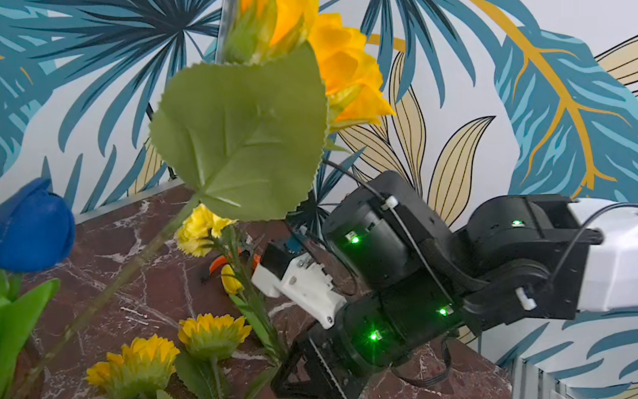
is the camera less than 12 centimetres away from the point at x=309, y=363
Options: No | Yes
No

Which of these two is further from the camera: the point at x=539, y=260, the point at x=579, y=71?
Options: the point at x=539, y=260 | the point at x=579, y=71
the point at x=579, y=71

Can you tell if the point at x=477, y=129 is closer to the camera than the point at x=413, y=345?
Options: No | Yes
No

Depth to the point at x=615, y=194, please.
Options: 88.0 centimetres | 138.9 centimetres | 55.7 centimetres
55.7 centimetres

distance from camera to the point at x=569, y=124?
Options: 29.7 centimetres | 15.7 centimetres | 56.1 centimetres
56.1 centimetres

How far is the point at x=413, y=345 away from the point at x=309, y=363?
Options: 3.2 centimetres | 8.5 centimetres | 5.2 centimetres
8.5 centimetres

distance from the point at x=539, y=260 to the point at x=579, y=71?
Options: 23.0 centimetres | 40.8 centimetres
40.8 centimetres

